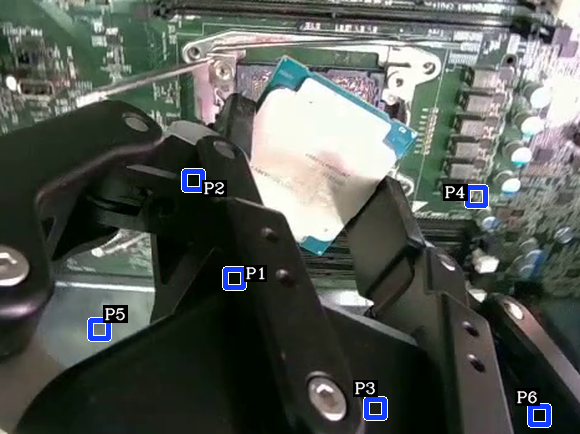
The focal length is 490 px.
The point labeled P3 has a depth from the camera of 0.077 metres.
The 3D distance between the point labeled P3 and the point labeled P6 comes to 0.043 metres.
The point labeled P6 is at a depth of 0.099 metres.
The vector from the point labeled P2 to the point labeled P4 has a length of 0.163 metres.
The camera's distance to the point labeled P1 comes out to 0.082 metres.
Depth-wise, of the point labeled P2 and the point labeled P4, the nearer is the point labeled P2.
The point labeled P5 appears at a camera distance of 0.229 metres.
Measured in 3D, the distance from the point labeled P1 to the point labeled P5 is 0.172 metres.
